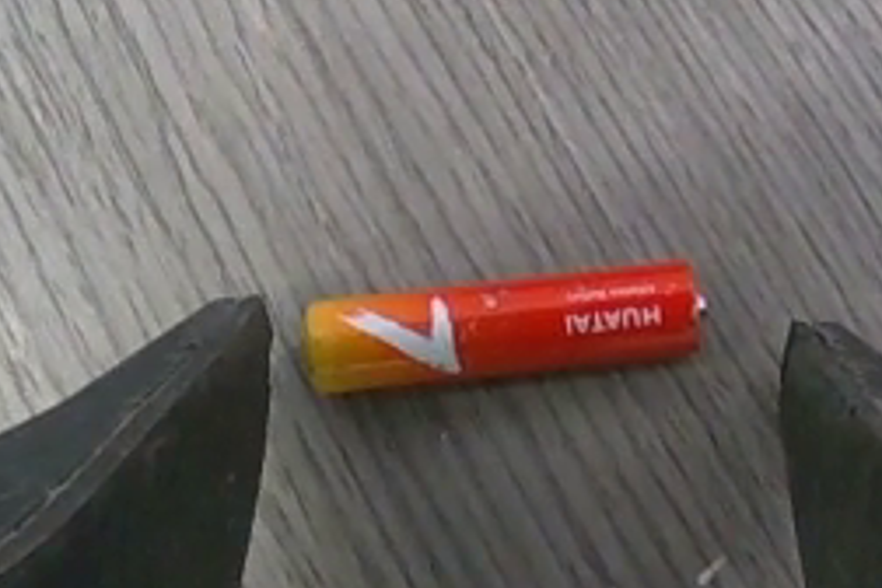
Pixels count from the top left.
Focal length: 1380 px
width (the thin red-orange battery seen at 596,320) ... 1.1cm.
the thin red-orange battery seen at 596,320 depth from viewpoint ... 14.7cm.
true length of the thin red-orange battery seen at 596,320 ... 4.3cm.
